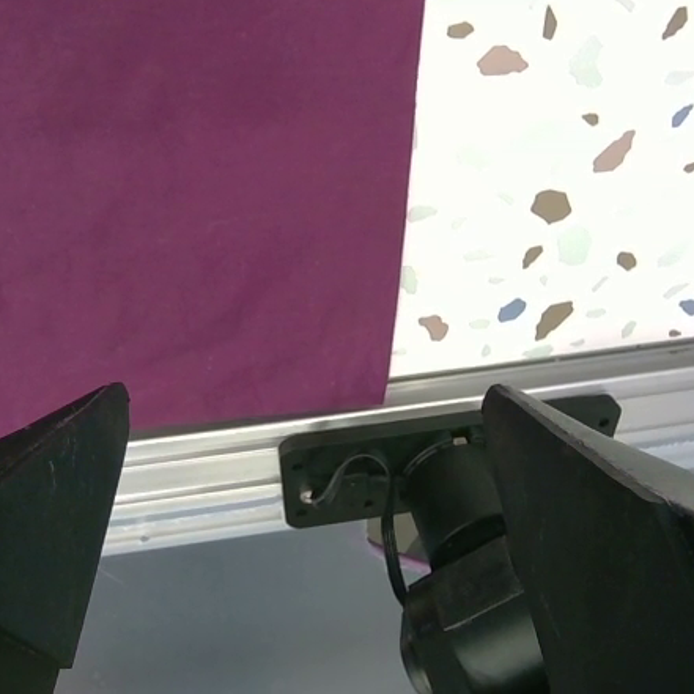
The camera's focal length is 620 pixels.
> Could you estimate how far the cloth @ column 98, row 162 is from the camera?
approximately 0.240 m
> need to line the fingers up with the cloth @ column 98, row 162, which way, left or right?
left
